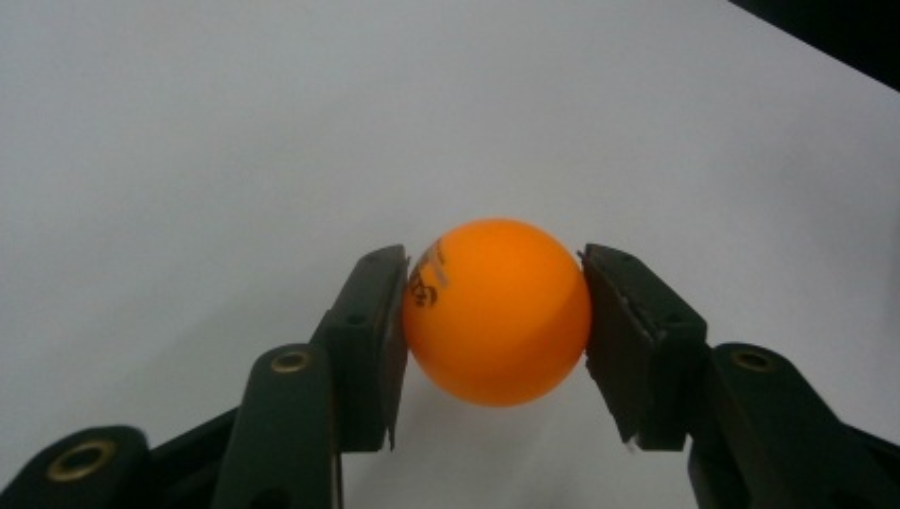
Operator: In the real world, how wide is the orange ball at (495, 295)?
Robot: 3.3 cm.
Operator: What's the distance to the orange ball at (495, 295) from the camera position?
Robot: 7.3 cm.
